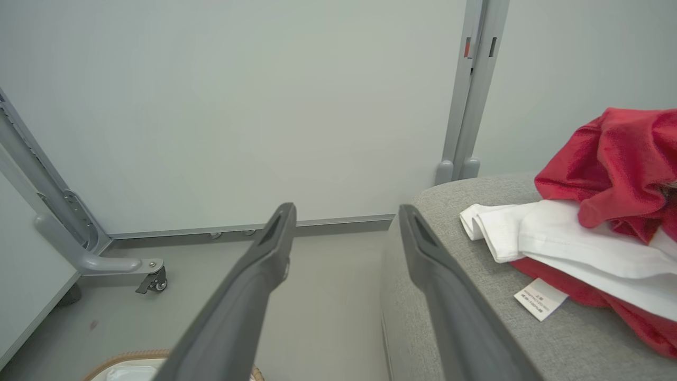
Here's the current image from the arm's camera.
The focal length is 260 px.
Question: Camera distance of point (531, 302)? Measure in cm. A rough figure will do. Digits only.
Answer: 20

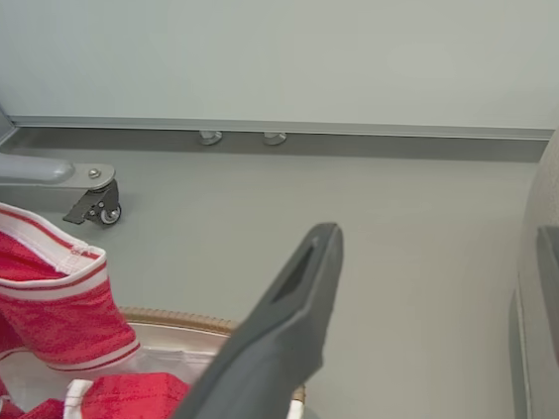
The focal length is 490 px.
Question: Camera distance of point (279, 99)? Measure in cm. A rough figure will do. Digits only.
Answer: 71

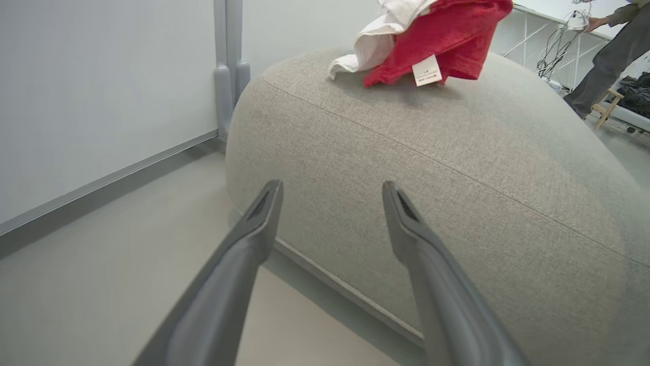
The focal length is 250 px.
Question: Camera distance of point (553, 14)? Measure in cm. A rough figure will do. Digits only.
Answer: 234

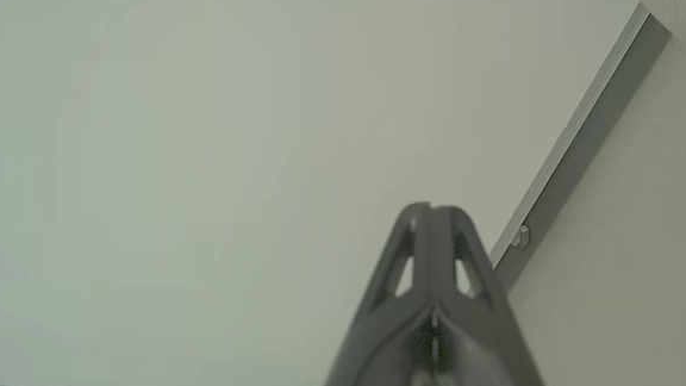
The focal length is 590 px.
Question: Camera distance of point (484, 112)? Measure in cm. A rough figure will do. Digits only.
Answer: 68

